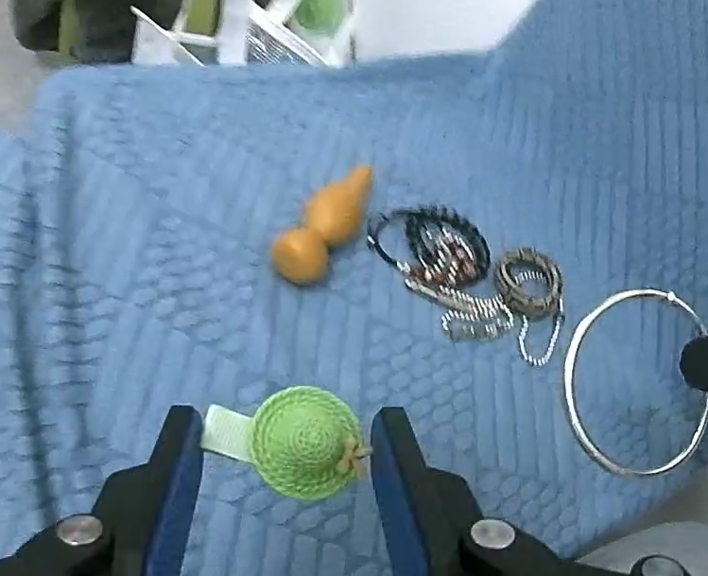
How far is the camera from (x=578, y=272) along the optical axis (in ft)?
1.25

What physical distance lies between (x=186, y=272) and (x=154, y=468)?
18.9 centimetres

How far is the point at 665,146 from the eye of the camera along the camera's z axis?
0.35m

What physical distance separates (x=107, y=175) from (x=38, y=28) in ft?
2.21

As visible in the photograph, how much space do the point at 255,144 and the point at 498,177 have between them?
0.18m

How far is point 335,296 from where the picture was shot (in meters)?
0.30

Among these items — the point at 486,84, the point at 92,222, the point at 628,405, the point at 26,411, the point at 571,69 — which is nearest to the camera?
the point at 26,411

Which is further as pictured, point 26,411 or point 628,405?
point 628,405

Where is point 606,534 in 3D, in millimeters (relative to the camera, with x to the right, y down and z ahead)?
(144, 136, 282)

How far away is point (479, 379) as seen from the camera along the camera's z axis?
0.991 feet

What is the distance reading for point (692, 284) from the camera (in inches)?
13.44

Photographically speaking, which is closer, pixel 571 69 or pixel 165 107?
pixel 165 107

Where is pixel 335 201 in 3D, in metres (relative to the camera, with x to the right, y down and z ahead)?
(-0.009, -0.044, 0.296)

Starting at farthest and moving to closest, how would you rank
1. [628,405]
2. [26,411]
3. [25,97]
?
1. [25,97]
2. [628,405]
3. [26,411]

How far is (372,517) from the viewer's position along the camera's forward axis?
0.24 m

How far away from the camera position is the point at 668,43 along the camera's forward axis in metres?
0.33

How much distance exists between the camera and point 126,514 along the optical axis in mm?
81

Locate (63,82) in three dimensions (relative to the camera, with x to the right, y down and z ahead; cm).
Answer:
(-17.2, -12.4, 30.3)

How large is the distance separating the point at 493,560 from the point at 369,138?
323 millimetres

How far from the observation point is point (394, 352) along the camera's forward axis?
29.2 cm

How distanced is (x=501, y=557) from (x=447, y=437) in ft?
0.68

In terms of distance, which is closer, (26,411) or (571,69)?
(26,411)

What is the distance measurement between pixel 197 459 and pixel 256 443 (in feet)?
0.05
